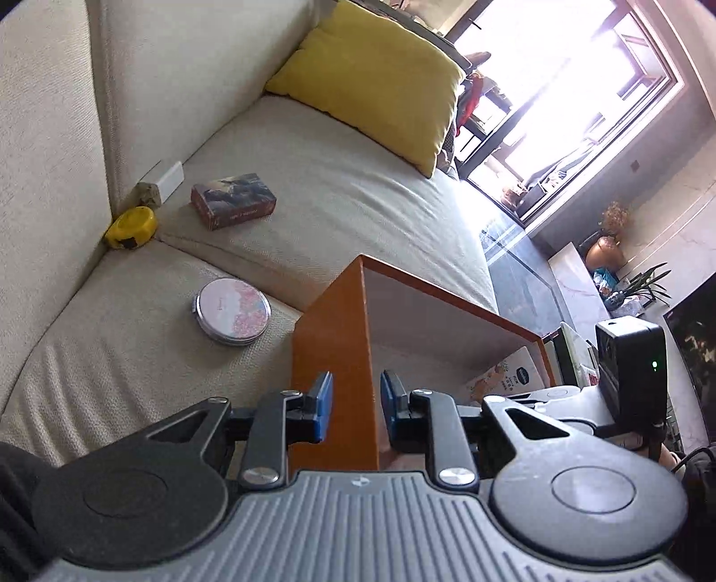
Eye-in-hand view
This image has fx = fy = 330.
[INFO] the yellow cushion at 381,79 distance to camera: 641 mm
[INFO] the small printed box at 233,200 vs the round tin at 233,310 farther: the small printed box
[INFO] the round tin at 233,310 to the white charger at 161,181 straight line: 179 mm
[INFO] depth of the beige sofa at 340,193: 488 mm
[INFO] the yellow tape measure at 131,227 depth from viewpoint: 270 mm
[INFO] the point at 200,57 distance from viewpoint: 294 mm
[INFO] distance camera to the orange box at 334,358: 227 mm
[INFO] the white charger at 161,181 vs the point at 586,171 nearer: the white charger at 161,181
